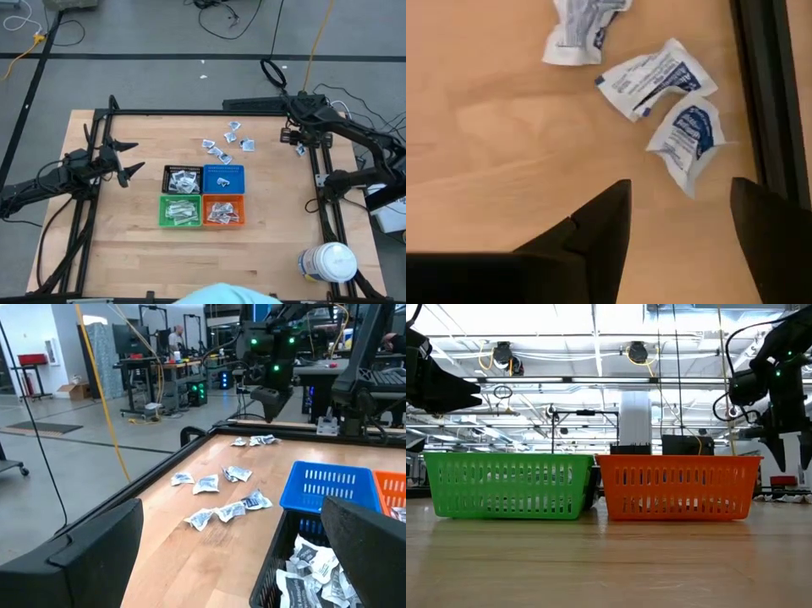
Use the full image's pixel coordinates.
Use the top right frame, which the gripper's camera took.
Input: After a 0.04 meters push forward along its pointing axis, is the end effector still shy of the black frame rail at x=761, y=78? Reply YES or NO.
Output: YES
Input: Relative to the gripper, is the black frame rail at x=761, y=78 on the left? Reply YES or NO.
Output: NO
